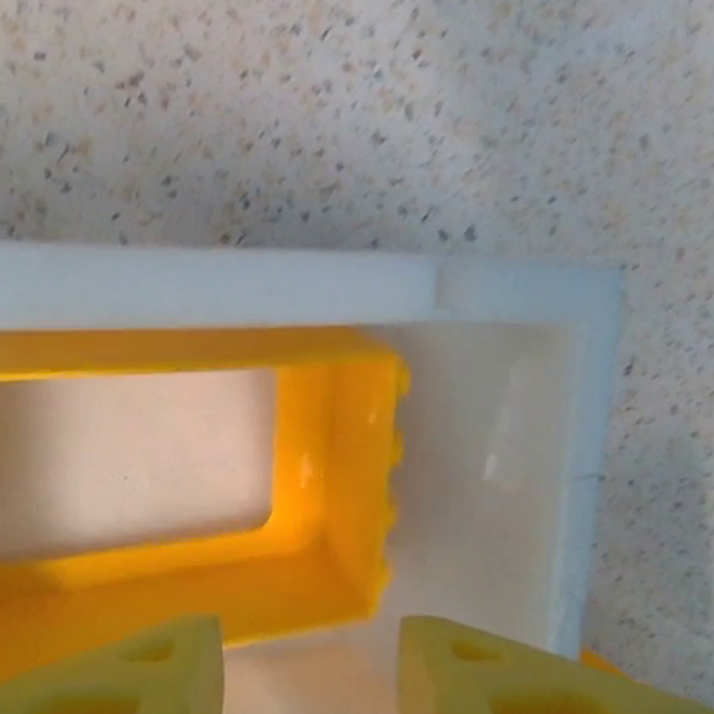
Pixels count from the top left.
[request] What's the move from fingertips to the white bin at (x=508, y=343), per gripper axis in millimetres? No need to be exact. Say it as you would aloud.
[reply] thirty-nine millimetres to the right, eighteen millimetres up, sixty millimetres forward
